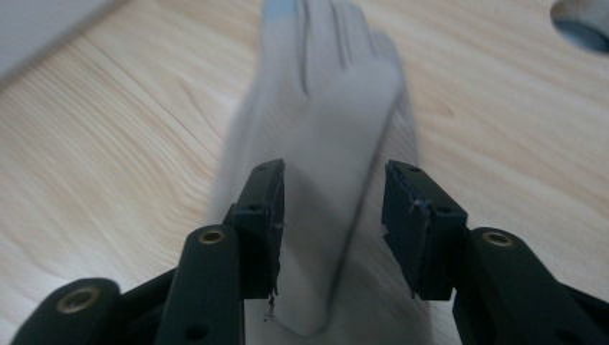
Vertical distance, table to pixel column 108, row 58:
0.0 centimeters
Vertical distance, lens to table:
12.4 centimeters
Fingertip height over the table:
1.9 centimeters
